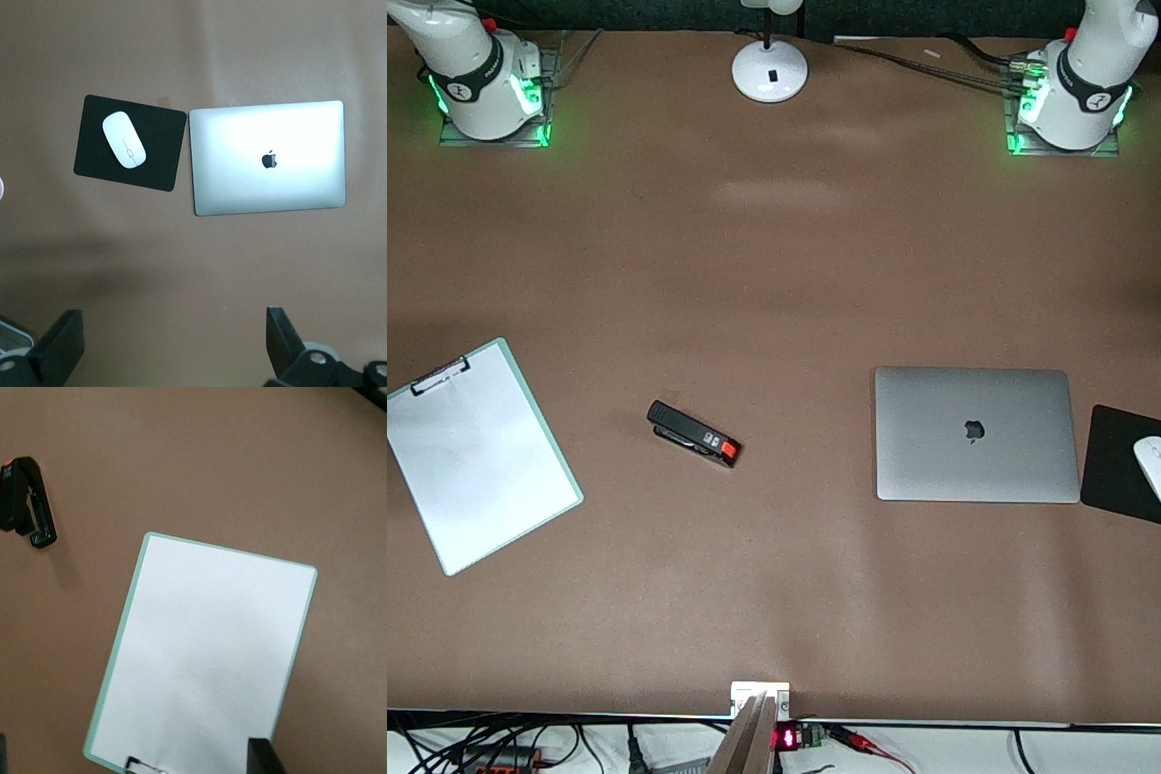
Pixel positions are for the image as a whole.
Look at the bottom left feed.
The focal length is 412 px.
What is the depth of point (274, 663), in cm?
47.0
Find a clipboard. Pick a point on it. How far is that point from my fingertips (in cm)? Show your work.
Where the fingertips would meet: at (130, 747), depth ≈ 16.4 cm
Clipboard: at (203, 681), depth ≈ 49.6 cm
Ahead = object depth - fingertip depth = 49.6 - 16.4 = 33.2 cm
Right of the fingertips ≈ 6.6 cm
Down from the fingertips ≈ 4.1 cm
Total distance = √(ahead² + right² + down²) = √(33.2² + 6.6² + 4.1²) = 34.1 cm
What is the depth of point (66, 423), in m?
0.62
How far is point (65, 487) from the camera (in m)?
0.60
